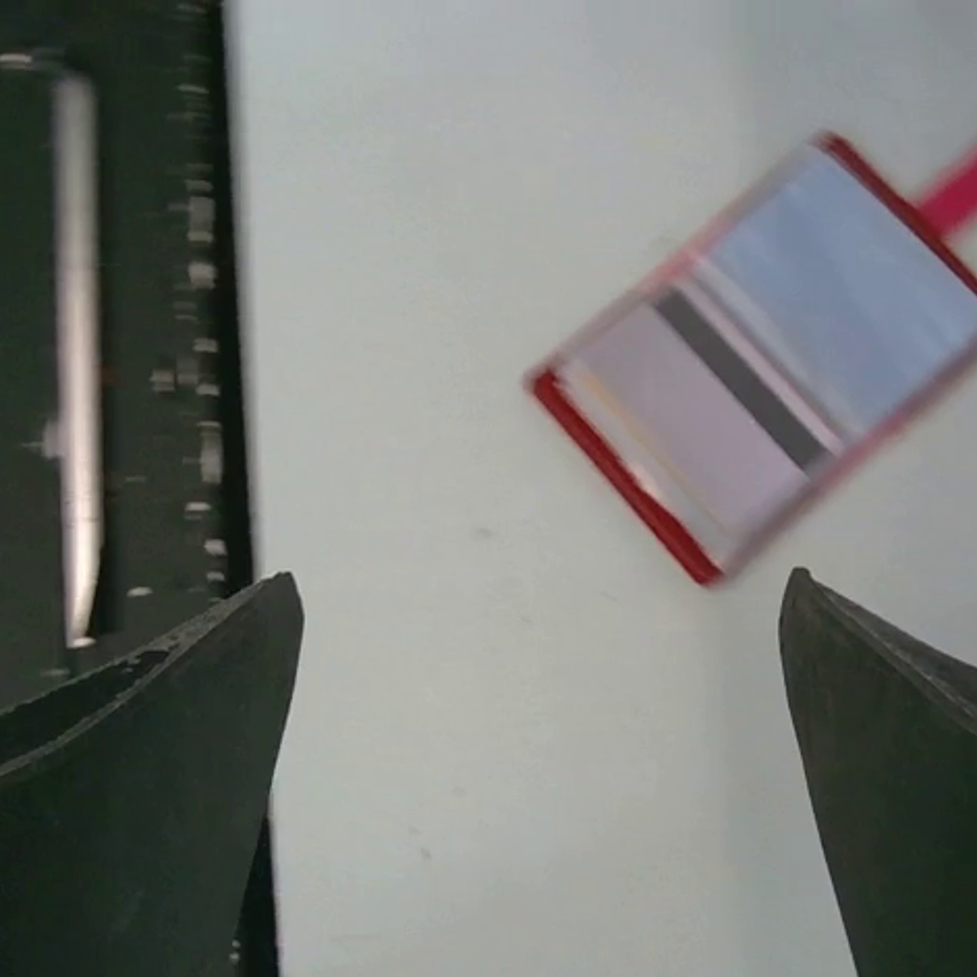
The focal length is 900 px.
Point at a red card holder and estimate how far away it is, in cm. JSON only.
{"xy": [805, 326], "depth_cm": 34.5}
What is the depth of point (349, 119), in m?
0.368
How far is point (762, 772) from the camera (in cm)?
32.1
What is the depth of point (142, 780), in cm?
9.0
